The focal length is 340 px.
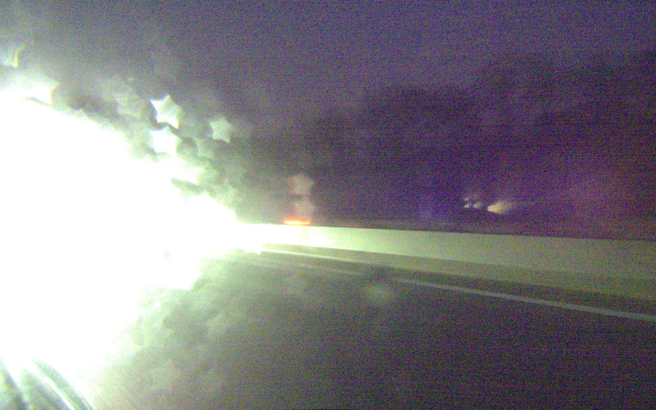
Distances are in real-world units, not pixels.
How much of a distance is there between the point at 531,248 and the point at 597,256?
39.1 inches

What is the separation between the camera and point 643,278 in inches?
214

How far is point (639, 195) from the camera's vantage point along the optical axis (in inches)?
1018

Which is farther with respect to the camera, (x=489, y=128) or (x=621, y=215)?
(x=489, y=128)

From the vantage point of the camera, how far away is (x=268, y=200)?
5852cm

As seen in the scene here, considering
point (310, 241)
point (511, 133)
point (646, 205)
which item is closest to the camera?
point (310, 241)

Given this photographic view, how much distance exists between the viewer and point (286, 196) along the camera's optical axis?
55082 millimetres

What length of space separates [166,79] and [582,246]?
7113 mm

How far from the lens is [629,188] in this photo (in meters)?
26.8

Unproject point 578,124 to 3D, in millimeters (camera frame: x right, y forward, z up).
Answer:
(25703, 34319, 7747)

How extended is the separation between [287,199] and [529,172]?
33.6 metres

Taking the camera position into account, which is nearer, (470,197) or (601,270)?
(601,270)

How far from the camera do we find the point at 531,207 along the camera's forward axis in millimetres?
30422

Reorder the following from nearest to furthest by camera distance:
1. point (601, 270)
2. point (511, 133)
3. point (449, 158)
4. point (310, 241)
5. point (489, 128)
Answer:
point (601, 270) < point (310, 241) < point (511, 133) < point (489, 128) < point (449, 158)

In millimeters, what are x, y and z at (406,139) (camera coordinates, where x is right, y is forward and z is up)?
(10558, 43193, 7896)

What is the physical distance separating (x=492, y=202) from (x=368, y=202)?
1512 cm

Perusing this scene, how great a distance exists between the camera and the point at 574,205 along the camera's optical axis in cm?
2800

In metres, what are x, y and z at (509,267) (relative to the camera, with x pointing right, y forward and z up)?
(3.70, 6.75, -1.22)

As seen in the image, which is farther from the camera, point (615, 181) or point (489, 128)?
point (489, 128)

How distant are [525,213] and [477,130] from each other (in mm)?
15431

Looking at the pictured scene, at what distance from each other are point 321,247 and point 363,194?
3800 cm

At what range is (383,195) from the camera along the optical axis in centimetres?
4125

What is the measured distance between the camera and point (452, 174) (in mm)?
39099
